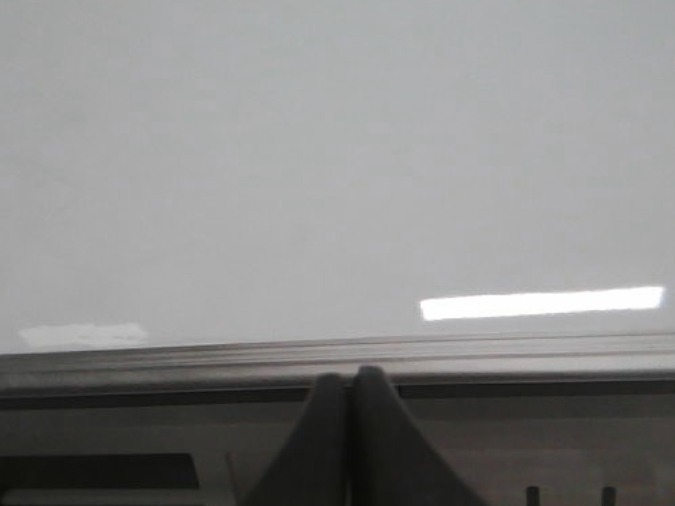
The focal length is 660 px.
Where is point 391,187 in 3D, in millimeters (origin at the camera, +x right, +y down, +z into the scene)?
(26, -31, 314)

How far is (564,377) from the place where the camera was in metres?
0.288

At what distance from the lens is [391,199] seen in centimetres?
31.4

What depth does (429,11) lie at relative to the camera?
32.0 cm

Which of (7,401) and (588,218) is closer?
(588,218)

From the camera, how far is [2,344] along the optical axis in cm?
35.0

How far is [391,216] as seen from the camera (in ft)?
1.026

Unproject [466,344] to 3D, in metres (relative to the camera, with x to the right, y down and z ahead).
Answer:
(0.058, 0.041, 0.299)

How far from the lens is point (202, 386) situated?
0.320 meters

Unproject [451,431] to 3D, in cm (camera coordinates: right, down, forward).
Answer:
(5.8, 9.1, 34.1)

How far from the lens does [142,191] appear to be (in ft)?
1.127

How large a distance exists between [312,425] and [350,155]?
0.239 meters

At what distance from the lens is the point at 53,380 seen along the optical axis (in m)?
0.338

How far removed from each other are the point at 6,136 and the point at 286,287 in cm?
17.9

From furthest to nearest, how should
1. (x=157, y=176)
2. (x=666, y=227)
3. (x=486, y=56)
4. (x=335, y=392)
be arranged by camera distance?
1. (x=157, y=176)
2. (x=486, y=56)
3. (x=666, y=227)
4. (x=335, y=392)

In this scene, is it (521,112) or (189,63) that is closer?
(521,112)

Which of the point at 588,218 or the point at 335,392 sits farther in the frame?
the point at 588,218

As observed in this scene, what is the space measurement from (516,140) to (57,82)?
24.3cm

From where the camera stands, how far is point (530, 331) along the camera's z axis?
294 mm

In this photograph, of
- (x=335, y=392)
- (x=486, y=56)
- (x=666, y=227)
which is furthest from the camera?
(x=486, y=56)

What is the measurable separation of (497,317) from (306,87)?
144 millimetres

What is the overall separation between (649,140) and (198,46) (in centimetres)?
22.4

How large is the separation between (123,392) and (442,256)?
0.168 meters
